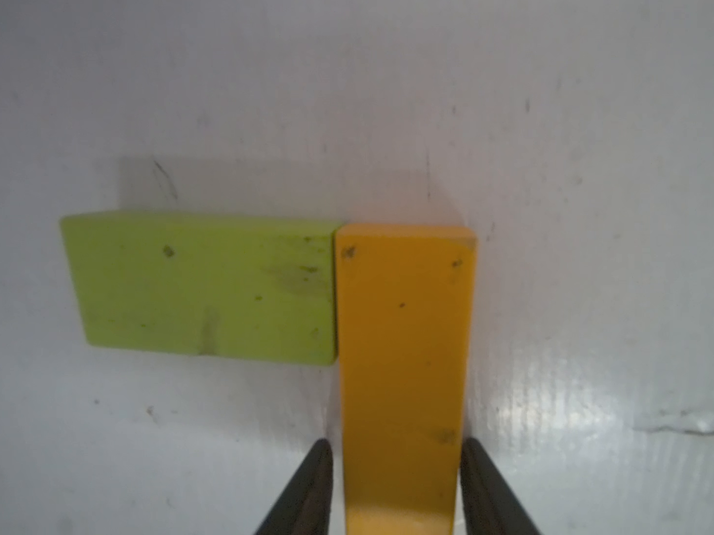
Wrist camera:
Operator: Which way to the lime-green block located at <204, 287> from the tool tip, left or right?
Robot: Left
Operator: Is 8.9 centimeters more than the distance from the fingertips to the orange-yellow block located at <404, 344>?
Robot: Yes
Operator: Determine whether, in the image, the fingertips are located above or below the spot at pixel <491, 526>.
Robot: Above
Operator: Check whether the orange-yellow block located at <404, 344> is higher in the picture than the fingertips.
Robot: Yes
